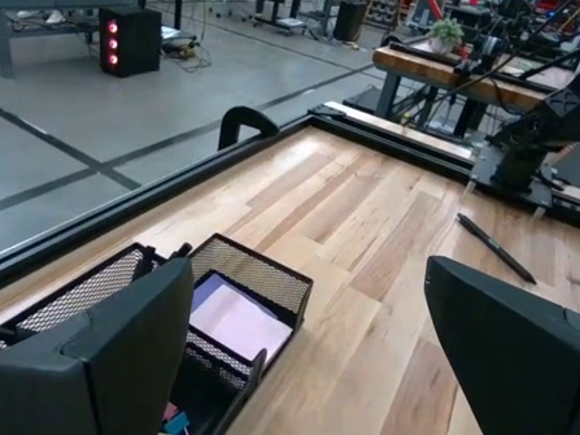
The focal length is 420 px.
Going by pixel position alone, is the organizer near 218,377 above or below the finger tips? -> below
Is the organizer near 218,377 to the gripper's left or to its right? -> left
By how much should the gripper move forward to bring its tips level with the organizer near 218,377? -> approx. 14.8 centimetres
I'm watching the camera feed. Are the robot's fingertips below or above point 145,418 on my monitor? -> above
